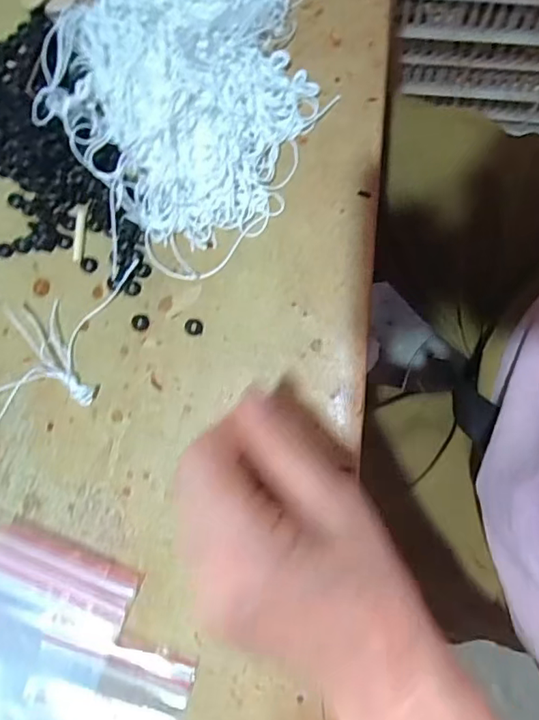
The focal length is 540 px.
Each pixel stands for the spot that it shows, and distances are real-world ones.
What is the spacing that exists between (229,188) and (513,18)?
0.401 m

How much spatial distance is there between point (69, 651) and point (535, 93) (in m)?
0.706

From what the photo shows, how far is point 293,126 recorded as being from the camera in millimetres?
310

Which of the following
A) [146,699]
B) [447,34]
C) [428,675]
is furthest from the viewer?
[447,34]

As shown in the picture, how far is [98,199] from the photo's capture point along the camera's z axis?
32.2cm

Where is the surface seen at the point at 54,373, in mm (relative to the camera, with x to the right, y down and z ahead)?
(-122, 6, 315)

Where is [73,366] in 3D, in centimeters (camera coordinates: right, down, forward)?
(-11.3, 0.3, 32.1)

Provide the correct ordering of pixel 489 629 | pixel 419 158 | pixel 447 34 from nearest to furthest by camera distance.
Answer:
1. pixel 489 629
2. pixel 419 158
3. pixel 447 34

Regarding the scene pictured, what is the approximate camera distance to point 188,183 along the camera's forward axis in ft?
0.997

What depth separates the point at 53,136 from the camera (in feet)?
1.060

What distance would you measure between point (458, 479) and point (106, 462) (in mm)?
256

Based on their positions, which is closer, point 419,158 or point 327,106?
point 327,106

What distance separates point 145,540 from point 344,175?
23.3cm

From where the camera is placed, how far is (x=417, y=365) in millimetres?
1071

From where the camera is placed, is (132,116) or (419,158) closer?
(132,116)

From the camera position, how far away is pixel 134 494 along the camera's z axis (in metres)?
0.310

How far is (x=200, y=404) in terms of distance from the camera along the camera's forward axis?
31.0 centimetres

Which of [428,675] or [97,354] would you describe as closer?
[428,675]

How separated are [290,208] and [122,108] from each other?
0.111m

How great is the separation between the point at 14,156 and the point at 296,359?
212mm

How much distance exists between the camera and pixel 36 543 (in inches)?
12.09

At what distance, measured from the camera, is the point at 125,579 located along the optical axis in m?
0.302

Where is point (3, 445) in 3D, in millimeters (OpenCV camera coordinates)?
(-152, 48, 325)
